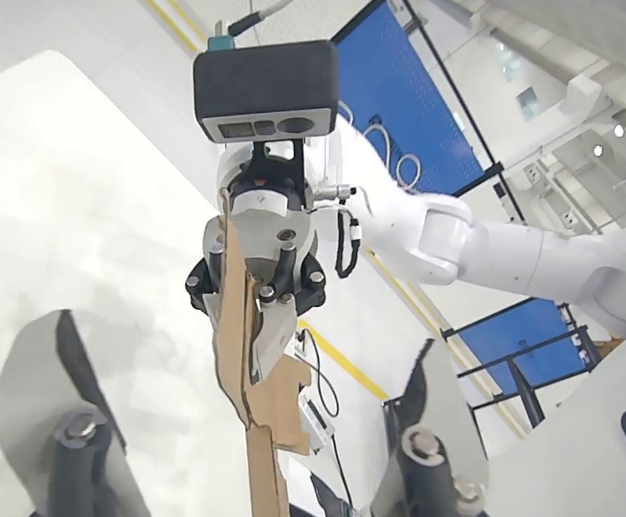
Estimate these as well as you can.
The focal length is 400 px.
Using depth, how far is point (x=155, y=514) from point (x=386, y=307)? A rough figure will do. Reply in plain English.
A straight line from point (x=155, y=514) to point (x=386, y=307) would be 309 cm long.
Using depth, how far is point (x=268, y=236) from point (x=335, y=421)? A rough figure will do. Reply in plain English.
A straight line from point (x=268, y=236) to point (x=335, y=421) would be 181 cm long.
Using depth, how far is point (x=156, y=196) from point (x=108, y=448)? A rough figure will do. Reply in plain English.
A straight line from point (x=156, y=196) to point (x=108, y=448) would be 60 cm long.
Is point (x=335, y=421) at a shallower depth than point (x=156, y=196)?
No.
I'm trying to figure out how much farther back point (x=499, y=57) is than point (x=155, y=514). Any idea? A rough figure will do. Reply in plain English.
The extra depth of point (x=499, y=57) over point (x=155, y=514) is 550 cm.
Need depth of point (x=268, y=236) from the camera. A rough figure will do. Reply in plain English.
The image puts point (x=268, y=236) at a depth of 25 cm.
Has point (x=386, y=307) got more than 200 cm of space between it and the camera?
Yes.
